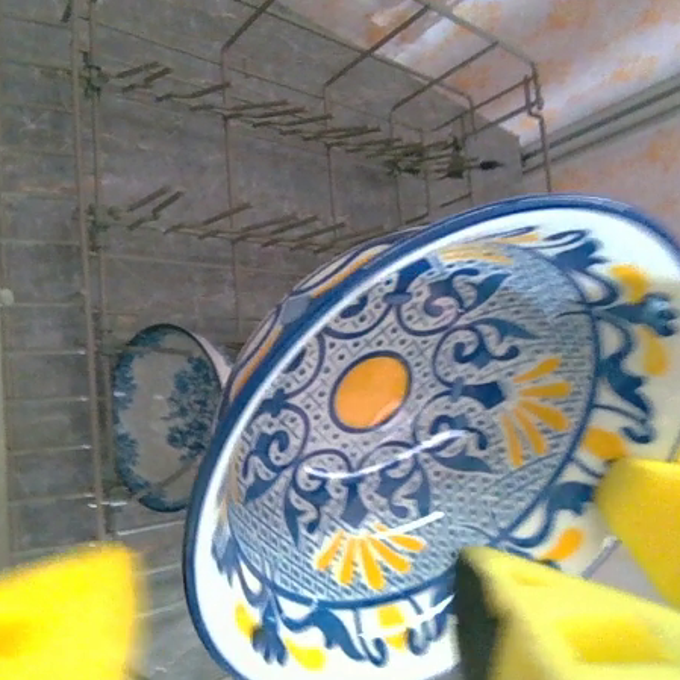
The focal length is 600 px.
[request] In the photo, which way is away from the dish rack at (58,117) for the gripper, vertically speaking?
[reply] Down
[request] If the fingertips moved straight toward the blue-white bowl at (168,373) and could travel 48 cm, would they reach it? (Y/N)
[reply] Y
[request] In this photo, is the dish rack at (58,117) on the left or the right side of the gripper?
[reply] Left
